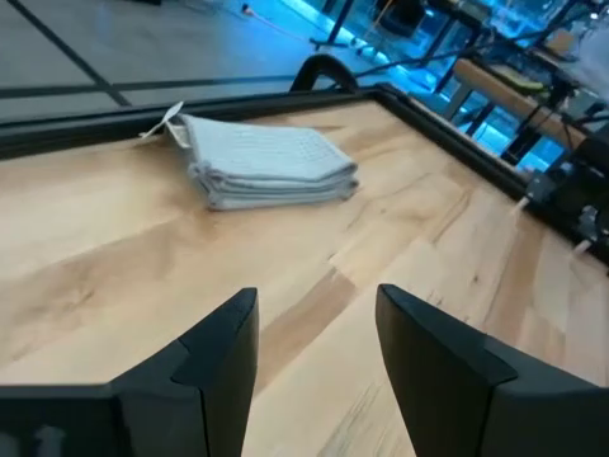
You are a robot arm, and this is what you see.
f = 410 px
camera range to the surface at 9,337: 186 millimeters.
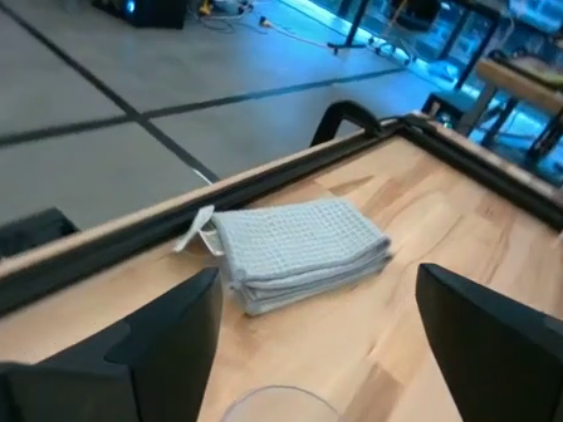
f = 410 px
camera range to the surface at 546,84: 1741 millimeters.
